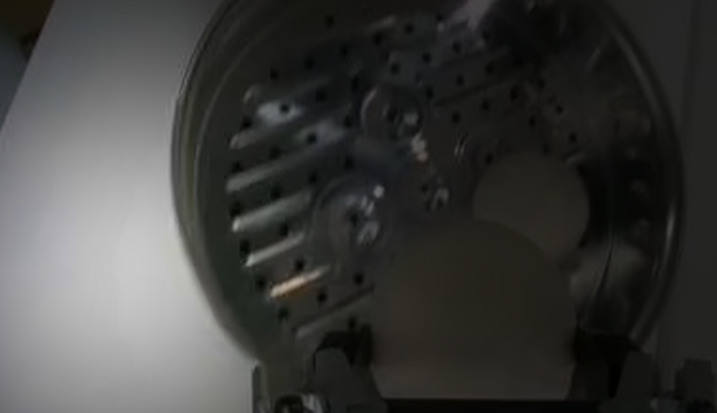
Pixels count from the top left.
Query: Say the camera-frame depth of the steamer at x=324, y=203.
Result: 39.2 centimeters or so.
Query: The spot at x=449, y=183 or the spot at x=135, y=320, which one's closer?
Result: It's the spot at x=449, y=183.
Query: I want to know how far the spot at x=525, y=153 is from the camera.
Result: About 40.6 centimeters.
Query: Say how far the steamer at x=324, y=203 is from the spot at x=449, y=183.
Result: Estimated: 8.5 centimeters.
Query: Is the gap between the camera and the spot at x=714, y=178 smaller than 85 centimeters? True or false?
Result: True.
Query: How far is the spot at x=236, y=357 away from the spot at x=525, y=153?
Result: 27.7 centimeters or so.
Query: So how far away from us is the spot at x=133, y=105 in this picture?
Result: Its depth is about 53.0 centimeters.
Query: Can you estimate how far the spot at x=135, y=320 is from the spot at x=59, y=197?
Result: 11.1 centimeters
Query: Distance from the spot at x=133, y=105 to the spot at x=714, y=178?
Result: The distance is about 53.6 centimeters.
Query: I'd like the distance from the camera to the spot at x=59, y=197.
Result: Depth: 50.8 centimeters.
